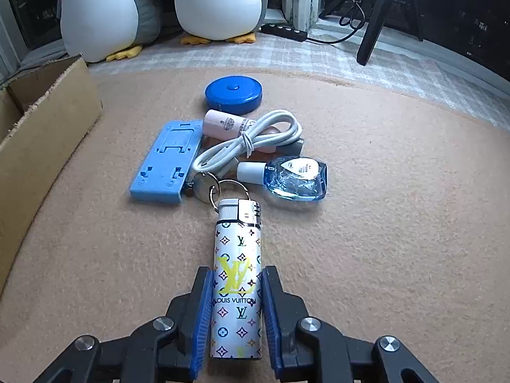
Against the cardboard box seen at (45, 129), is the small blue eye-drop bottle positioned right or left in this shot?
a) left
b) right
b)
With the gripper camera view in mind, would the patterned lighter be narrower than 33 millimetres?
a) Yes
b) No
a)
To reach the cardboard box seen at (45, 129), does the patterned lighter need to go left or right, judging by the image?
a) right
b) left
b)
Down or up: in the picture, where is the cardboard box seen at (45, 129) compared with the patterned lighter?
a) down
b) up
b)
With respect to the small blue eye-drop bottle, does the patterned lighter appear down or up in the frame?
a) down
b) up
a)
